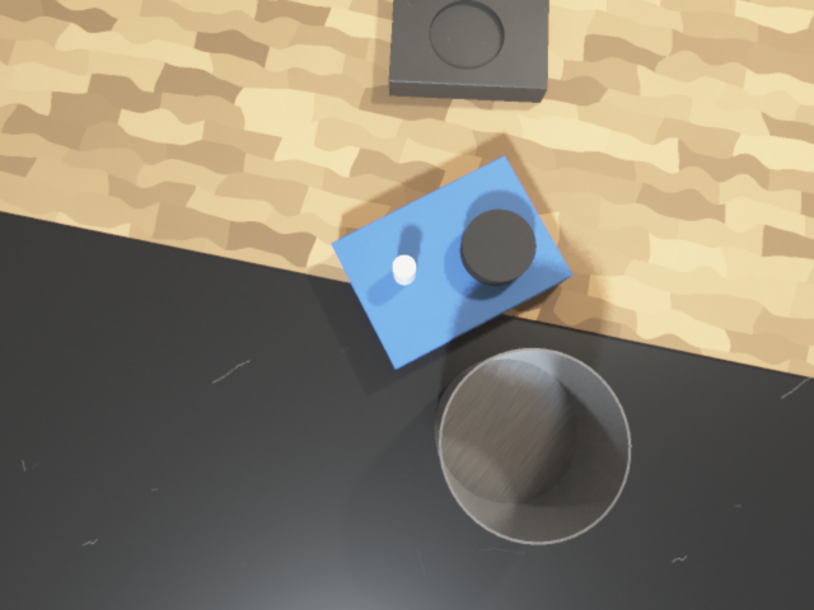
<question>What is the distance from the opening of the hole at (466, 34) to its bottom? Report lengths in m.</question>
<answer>0.003 m</answer>
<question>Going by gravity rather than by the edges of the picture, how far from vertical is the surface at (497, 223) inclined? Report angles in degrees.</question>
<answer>90 degrees</answer>
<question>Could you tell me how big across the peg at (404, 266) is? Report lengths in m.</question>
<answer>0.011 m</answer>
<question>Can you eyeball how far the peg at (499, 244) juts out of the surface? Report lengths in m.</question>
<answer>0.013 m</answer>
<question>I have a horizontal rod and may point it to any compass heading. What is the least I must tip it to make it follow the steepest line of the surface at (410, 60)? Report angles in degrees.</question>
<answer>0 degrees</answer>
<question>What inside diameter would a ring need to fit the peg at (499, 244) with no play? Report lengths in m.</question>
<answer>0.035 m</answer>
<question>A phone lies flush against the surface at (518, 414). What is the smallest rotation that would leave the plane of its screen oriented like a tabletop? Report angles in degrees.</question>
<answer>0 degrees</answer>
